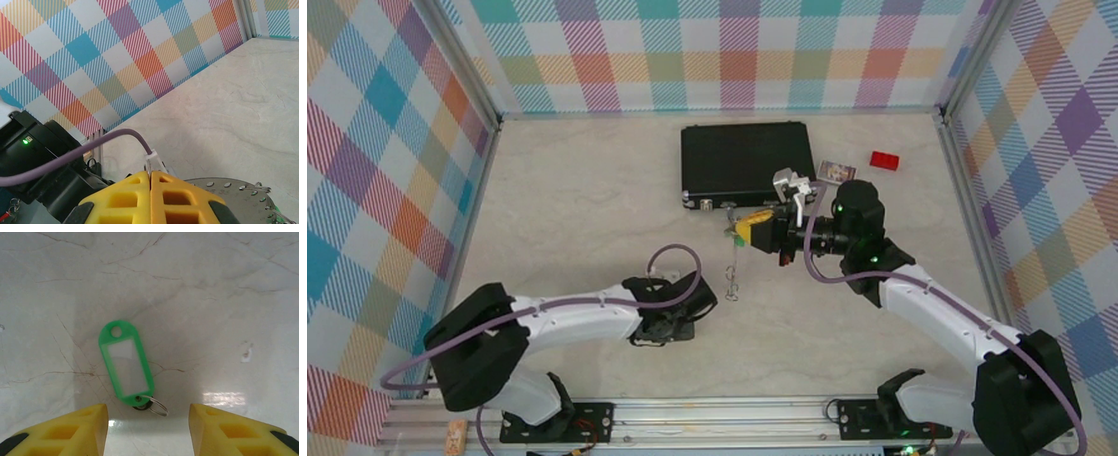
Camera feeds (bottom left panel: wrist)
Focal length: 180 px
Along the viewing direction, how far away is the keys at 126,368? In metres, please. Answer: 0.10
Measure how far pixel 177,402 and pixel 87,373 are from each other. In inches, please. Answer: 2
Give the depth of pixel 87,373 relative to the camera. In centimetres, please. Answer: 10
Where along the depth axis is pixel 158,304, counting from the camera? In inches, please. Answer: 4
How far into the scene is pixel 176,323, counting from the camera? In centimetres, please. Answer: 10
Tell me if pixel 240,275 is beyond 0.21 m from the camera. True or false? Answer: false
